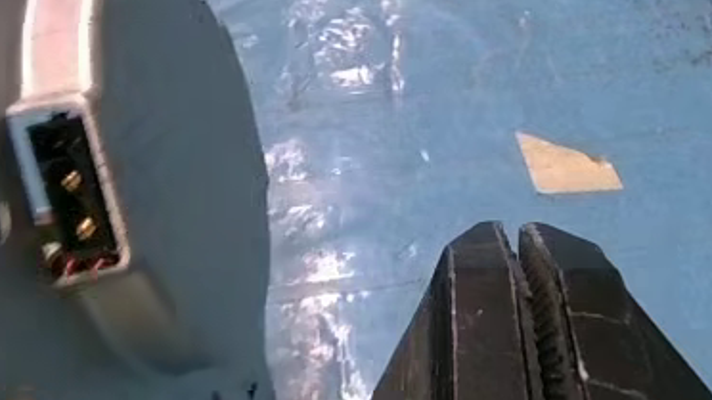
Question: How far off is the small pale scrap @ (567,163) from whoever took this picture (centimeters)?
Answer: The camera is 22.1 cm from the small pale scrap @ (567,163).

